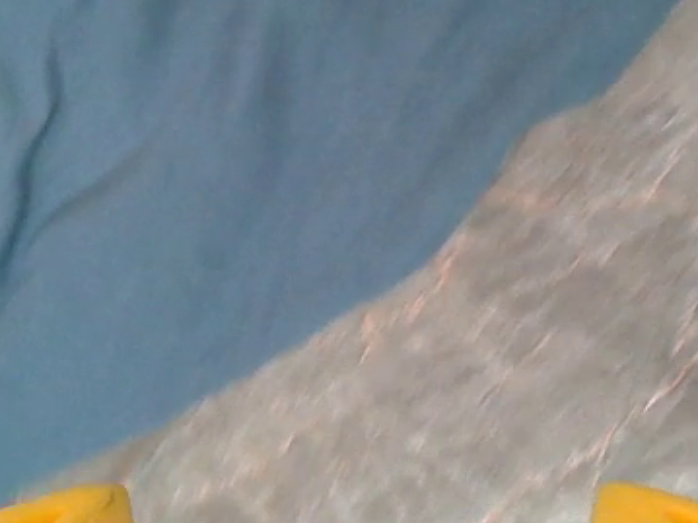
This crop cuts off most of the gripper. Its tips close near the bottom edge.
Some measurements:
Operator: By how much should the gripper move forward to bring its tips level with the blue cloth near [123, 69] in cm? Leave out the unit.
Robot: 18.1
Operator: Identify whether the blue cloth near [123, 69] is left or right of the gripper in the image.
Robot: left
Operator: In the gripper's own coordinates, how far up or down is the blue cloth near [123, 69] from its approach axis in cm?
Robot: 1.1 up
